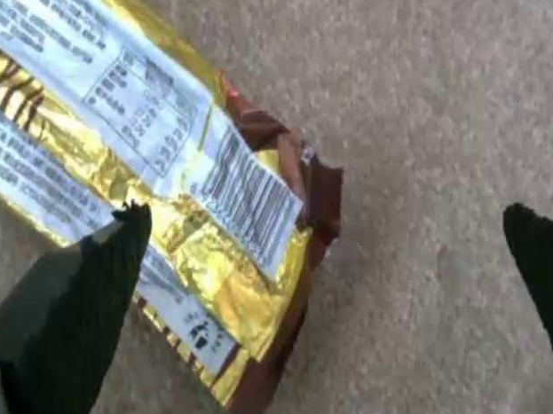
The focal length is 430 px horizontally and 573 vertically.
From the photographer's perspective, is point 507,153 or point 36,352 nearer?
point 36,352

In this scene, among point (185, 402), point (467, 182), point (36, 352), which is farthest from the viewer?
point (467, 182)

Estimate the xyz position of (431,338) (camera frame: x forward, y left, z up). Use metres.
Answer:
(0.155, -0.057, -0.036)

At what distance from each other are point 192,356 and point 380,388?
0.07 meters

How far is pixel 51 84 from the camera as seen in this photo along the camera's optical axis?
0.15 m

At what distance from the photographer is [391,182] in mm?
161

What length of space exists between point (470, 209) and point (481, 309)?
0.096 feet

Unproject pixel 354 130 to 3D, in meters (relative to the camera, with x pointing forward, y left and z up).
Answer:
(0.162, -0.030, 0.021)

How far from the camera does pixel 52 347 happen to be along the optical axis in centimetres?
7.9

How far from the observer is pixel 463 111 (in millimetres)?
172

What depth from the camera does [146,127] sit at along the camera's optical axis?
0.15m

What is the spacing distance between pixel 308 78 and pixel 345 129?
2.0 cm

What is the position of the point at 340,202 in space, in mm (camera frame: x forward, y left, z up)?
(156, -23, 1)

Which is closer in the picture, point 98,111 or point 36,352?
point 36,352

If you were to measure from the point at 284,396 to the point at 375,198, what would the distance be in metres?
0.06

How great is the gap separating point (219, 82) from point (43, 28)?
60 mm

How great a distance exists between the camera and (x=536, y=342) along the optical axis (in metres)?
0.16

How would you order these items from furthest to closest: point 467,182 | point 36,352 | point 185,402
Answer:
point 467,182, point 185,402, point 36,352

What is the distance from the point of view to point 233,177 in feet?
0.49

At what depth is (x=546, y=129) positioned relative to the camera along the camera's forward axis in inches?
7.03

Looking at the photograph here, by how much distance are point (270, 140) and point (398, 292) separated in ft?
0.20

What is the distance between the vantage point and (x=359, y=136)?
16.2 centimetres

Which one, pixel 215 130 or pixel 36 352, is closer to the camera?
pixel 36 352
